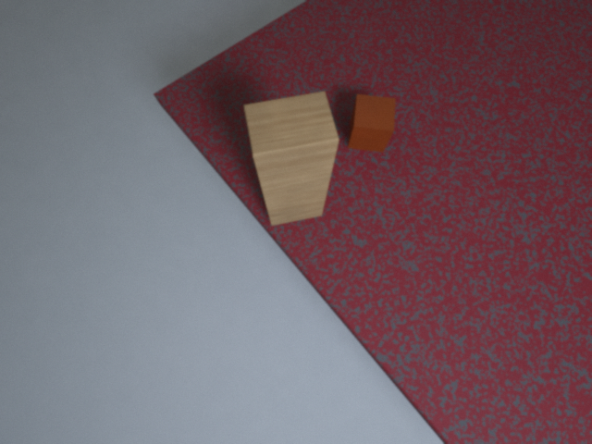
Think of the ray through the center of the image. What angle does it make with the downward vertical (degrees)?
18
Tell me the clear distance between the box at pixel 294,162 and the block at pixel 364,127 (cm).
8.1
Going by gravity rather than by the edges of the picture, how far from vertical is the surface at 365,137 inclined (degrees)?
0
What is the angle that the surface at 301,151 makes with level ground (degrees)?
89
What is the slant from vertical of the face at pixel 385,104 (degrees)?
90
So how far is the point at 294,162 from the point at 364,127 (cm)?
18.8
